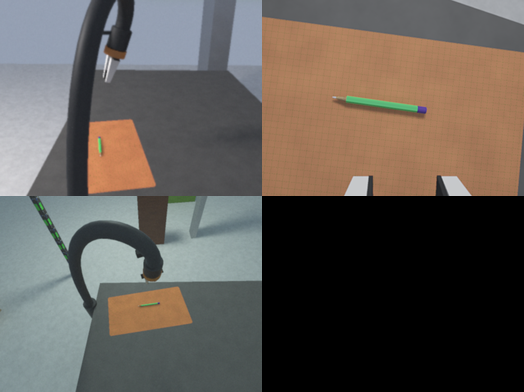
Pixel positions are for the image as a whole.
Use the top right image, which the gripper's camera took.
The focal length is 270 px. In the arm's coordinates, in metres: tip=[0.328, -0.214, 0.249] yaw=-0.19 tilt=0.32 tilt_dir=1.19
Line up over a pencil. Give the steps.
Pencil: pixel (383, 104)
Going straight down, the gripper lands at: (379, 127)
Offset right in the image ~ 0.005 m
Offset up in the image ~ 0.034 m
Image right, in the arm's axes = (cos(yaw), sin(yaw)) = (cos(-0.19), sin(-0.19)) = (0.982, -0.189)
Image up, in the arm's axes = (-sin(yaw), cos(yaw)) = (0.189, 0.982)
Move = offset right * image right + offset up * image up = 0.005 * (0.982, -0.189) + 0.034 * (0.189, 0.982) = (0.011, 0.032) m
New position = tip + move = (0.328, -0.214) + (0.011, 0.032) = (0.339, -0.182) m
Length of the move = sqrt(0.011**2 + 0.032**2) = 0.034 m
Lined up already (within 0.02 m)? 0.034 >= 0.02, so no
